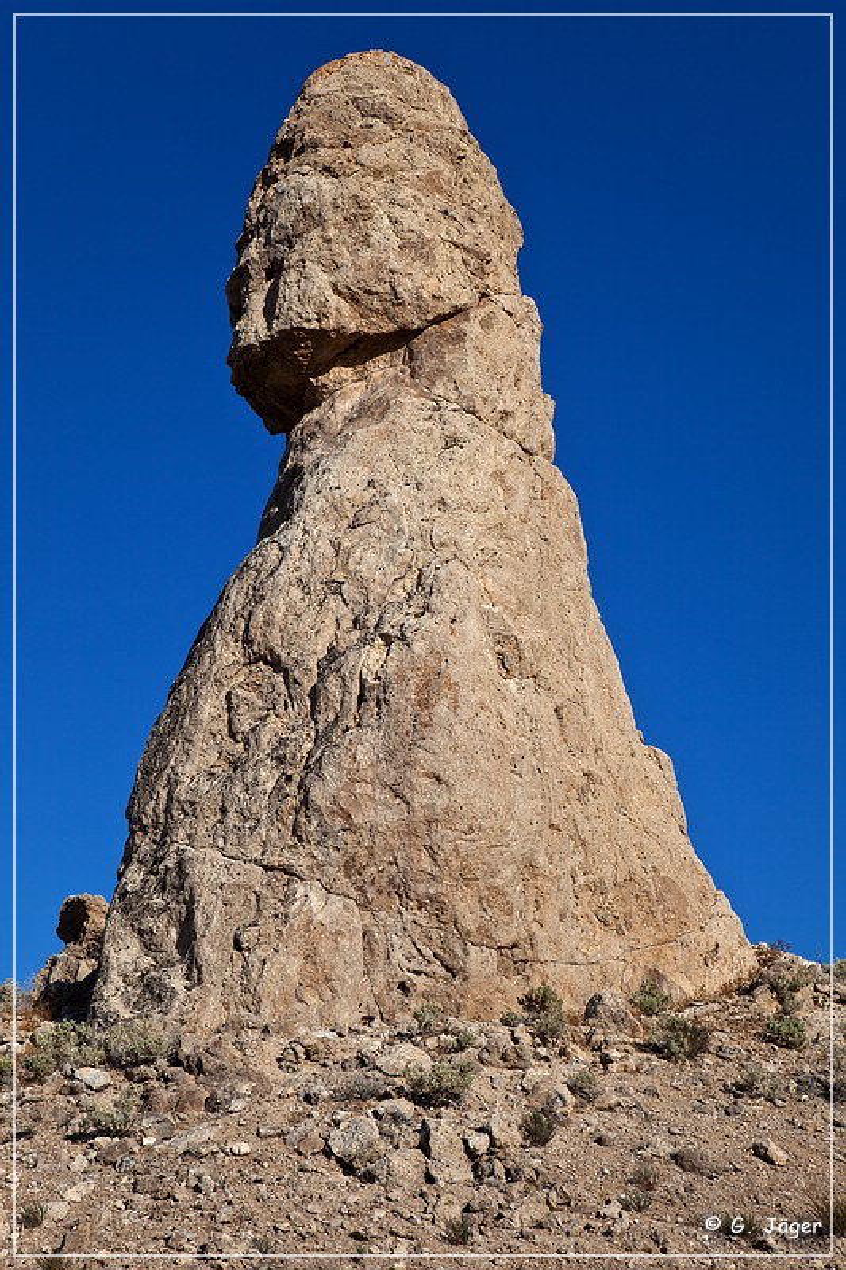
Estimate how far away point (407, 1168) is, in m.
9.422
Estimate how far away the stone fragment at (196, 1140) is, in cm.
984.4
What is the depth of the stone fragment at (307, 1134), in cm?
975.0
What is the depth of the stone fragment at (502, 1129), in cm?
980.5
